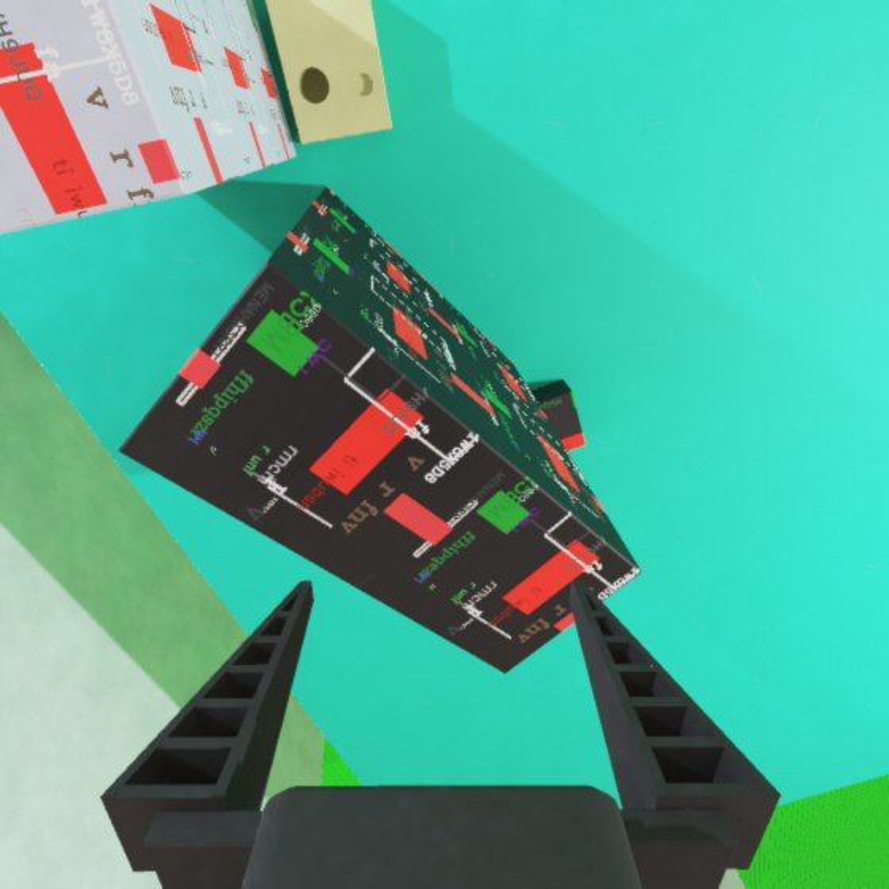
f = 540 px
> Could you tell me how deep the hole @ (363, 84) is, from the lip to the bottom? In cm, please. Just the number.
0.3
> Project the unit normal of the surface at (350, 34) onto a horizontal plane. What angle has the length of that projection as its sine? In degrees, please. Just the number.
0
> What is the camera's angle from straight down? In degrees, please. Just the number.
31
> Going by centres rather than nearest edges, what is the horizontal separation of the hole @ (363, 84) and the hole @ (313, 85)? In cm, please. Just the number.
2.7
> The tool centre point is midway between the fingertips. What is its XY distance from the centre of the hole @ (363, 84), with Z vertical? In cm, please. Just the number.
14.3
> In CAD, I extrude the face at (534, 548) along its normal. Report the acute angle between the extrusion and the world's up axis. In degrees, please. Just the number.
0
